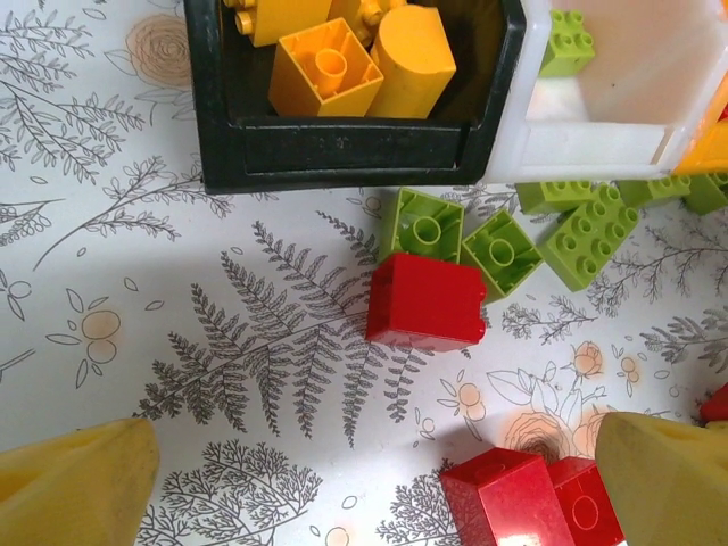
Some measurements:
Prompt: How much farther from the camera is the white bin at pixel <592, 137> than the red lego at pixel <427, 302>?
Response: 1.5 inches

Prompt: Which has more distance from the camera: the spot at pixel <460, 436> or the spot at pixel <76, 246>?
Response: the spot at pixel <460, 436>

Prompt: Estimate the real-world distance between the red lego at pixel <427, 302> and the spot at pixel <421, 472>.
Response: 2.9 inches

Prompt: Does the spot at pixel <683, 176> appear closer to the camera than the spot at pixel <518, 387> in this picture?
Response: no

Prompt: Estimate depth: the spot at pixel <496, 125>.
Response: 7.3 inches

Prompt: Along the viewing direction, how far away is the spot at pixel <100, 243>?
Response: 6.8 inches

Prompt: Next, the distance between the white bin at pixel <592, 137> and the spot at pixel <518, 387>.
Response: 4.9 inches

